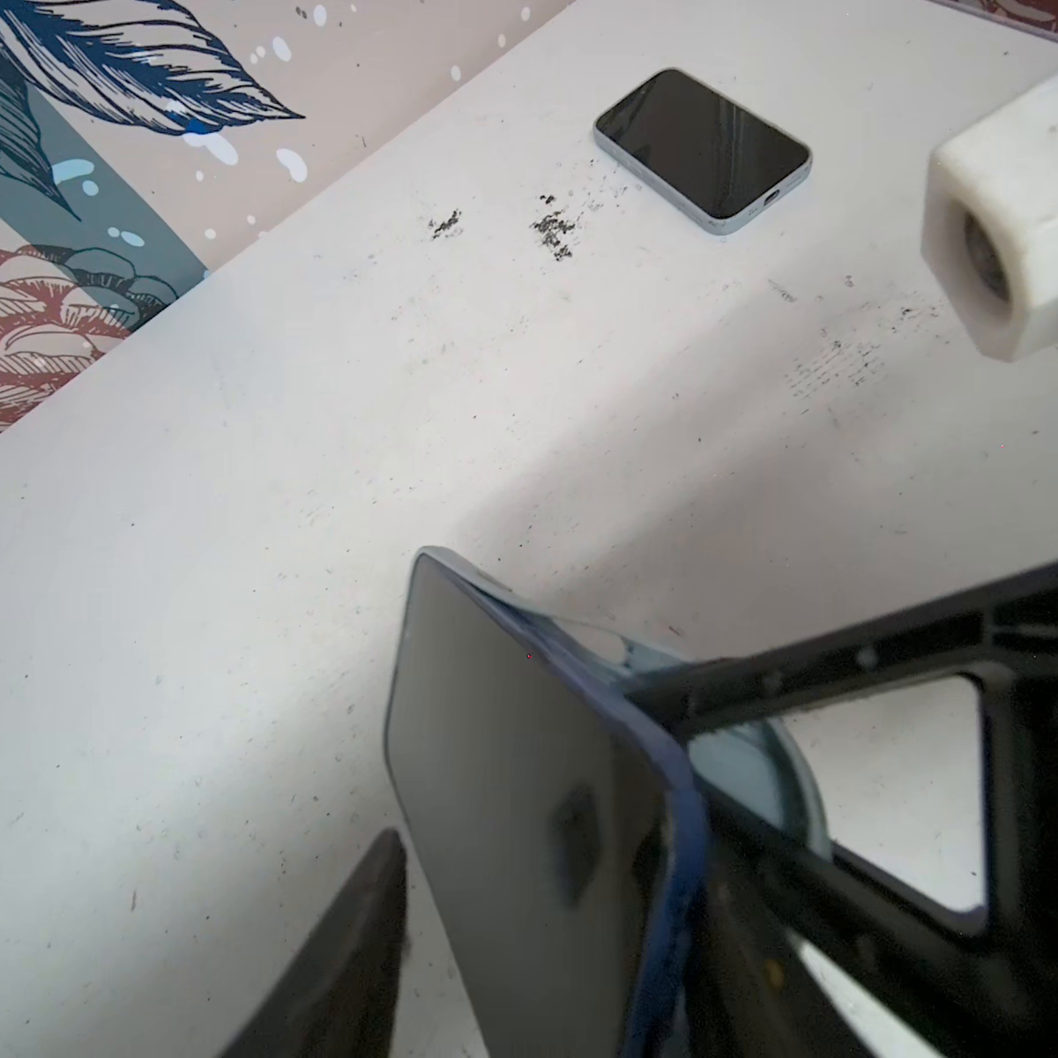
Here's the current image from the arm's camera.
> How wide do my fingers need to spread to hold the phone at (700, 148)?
About 8 cm, judging by the image.
